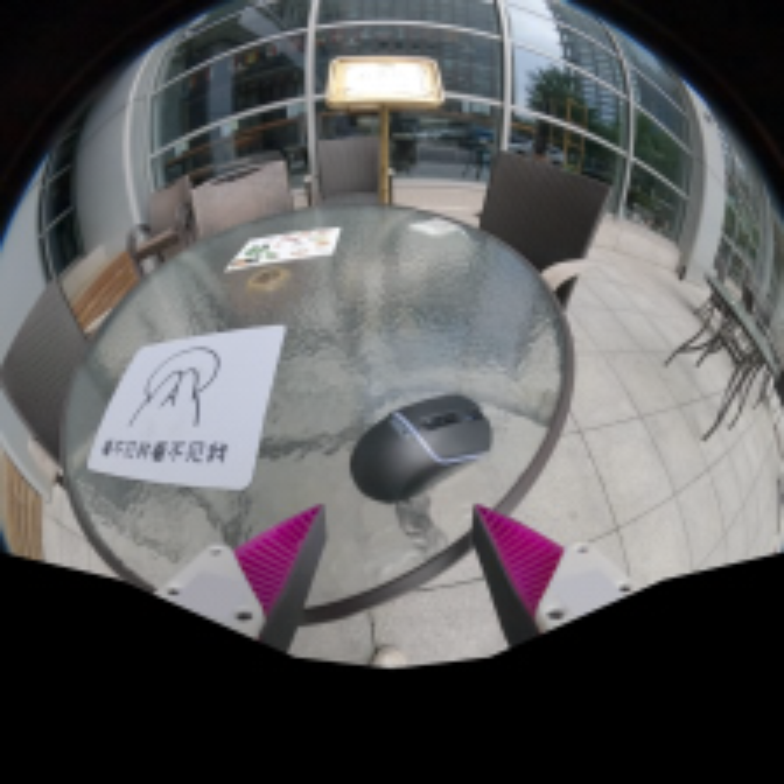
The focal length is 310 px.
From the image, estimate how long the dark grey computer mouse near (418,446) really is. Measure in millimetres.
110 mm.
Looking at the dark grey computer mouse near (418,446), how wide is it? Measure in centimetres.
5.6 cm.
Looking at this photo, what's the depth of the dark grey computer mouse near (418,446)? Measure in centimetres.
21.1 cm.
